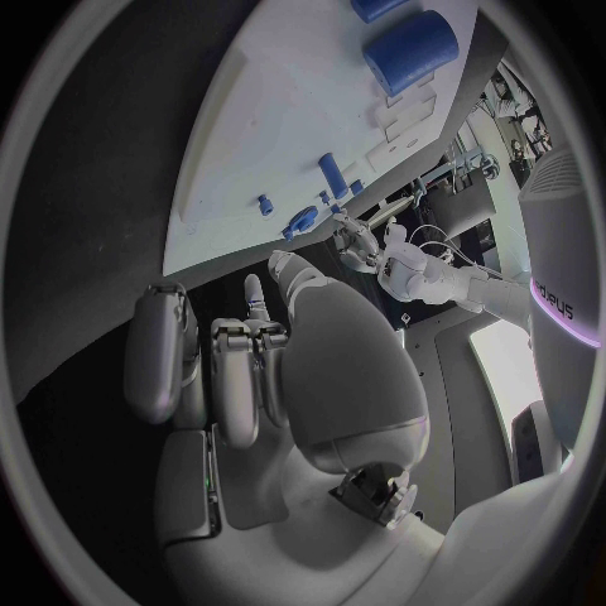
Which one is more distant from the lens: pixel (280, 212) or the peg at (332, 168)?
pixel (280, 212)
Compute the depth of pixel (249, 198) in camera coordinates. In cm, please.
roughly 14.0 cm
